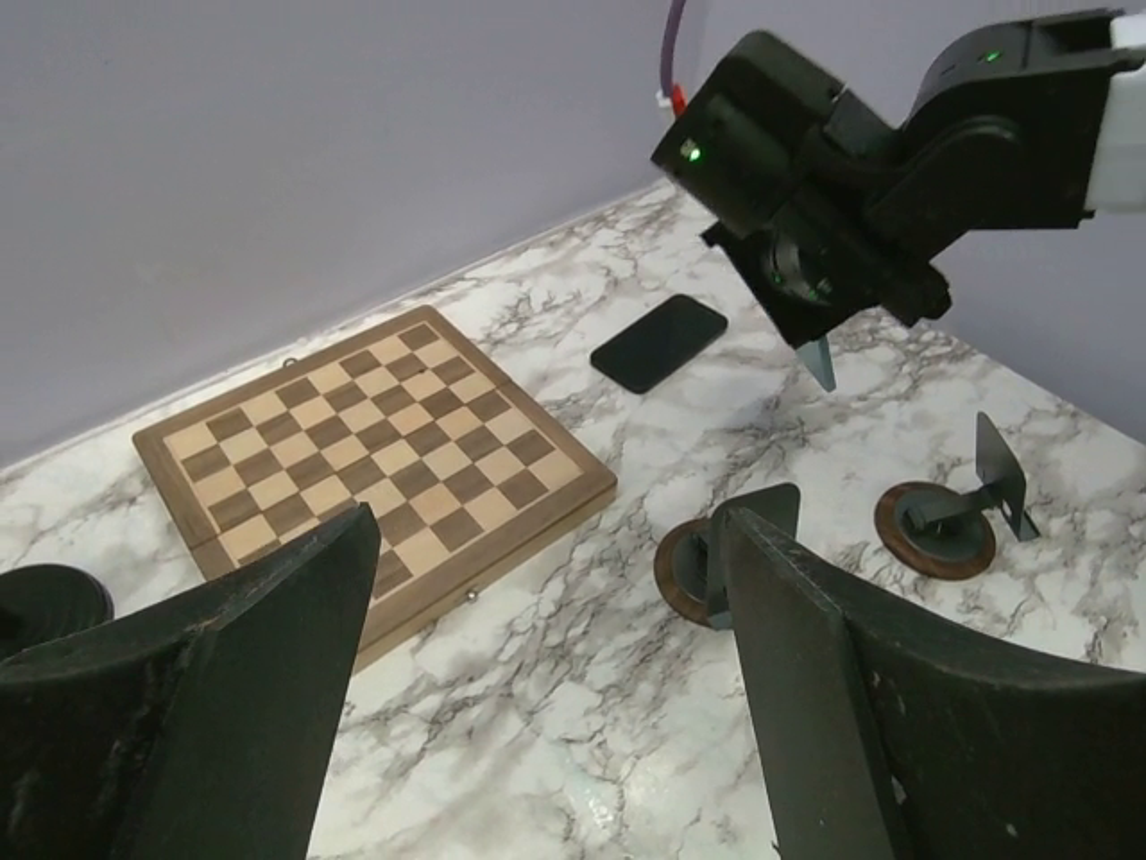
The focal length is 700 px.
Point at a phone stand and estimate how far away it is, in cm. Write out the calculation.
Location: (933, 527)
Opposite edges: (892, 552), (1020, 467)
Size in the image = sqrt((1020 - 892)^2 + (552 - 467)^2) = 154 px
Real size: about 11.3 cm
Distance = focal length * real size / size in the image = 700 * 11.3 / 154 = 51.4 cm
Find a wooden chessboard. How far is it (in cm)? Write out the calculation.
Location: (396, 420)
Opposite edges: (208, 577), (509, 379)
Size in the image = sqrt((509 - 208)^2 + (577 - 379)^2) = 360 px
Real size: about 28.6 cm
Distance = focal length * real size / size in the image = 700 * 28.6 / 360 = 55.6 cm
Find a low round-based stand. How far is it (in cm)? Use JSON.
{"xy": [49, 601], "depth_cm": 48.4}
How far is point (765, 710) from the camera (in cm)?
11.9
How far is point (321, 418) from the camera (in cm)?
59.5
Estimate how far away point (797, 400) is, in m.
0.666
